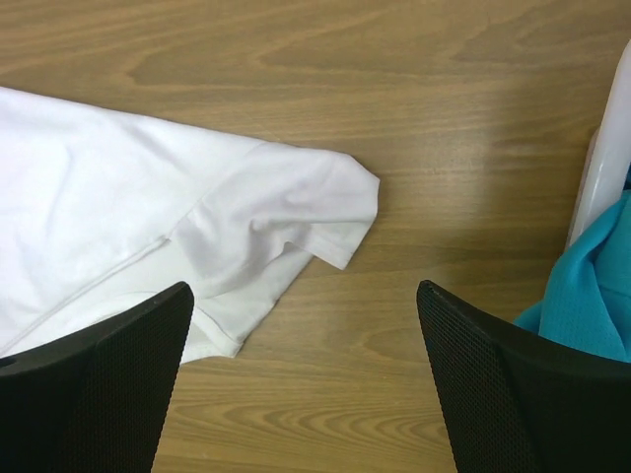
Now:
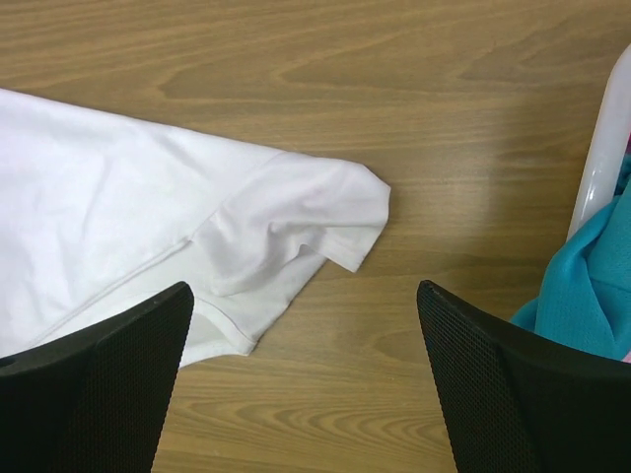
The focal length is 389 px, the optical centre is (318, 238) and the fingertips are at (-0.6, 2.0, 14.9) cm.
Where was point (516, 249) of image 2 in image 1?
[511, 242]
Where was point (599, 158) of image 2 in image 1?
[608, 150]
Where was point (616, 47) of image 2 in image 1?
[621, 24]
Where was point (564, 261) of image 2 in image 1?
[570, 266]
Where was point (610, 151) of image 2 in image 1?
[619, 144]
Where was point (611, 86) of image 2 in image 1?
[622, 70]
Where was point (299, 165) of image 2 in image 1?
[282, 156]
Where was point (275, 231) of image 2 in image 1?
[257, 229]
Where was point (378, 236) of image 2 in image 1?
[367, 231]
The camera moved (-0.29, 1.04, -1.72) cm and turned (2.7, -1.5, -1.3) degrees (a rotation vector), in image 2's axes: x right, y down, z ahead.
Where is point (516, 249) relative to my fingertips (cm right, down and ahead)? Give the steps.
Same point in image 1: (511, 242)
Lens distortion: small
Without the rotation = (511, 242) rotated by (-2.7, 1.5, 1.3) degrees = (524, 265)
Disparity in y = 265 − 249 = 16 px
Pixels from centre = 265 − 238 = 27 px
Depth = (focal length × move down − pixels from centre × move ahead) / disparity = (389 × 1.04 − 27 × (-1.72)) / 16 = (404.56 − (-46.44)) / 16 = 451 / 16 = 28.2 cm
Right of the camera = (x − centre x) × depth / focal length = (516 − 318) × 28.2 / 389 = 14.4 cm
Down from the camera = (y − centre y) × depth / focal length = (249 − 238) × 28.2 / 389 = 0.8 cm
From the fingertips = (right, down, depth) − fingertips = (14.4, 0.8, 28.2) − (-0.6, 2.0, 14.9) = (15.0, -1.2, 13.3) cm
Between the fingers? no
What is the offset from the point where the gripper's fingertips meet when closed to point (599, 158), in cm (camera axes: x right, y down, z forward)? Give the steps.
Same point in image 1: (608, 150)
Lens distortion: small
Without the rotation = (608, 150) rotated by (-2.7, 1.5, 1.3) degrees = (623, 174)
Disparity in x = 623 − 599 = 24 px
Pixels from centre = 623 − 318 = 305 px
Depth = (focal length × move right − pixels from centre × move ahead) / disparity = (389 × (-0.29) − 305 × (-1.72)) / 24 = (-112.81 − (-524.6)) / 24 = 411.79 / 24 = 17.2 cm
Right of the camera ≈ 12.7 cm
Down from the camera ≈ -3.6 cm
From the fingertips = (right, down, depth) − fingertips = (12.7, -3.6, 17.2) − (-0.6, 2.0, 14.9) = (13.3, -5.6, 2.3) cm
Between the fingers? no
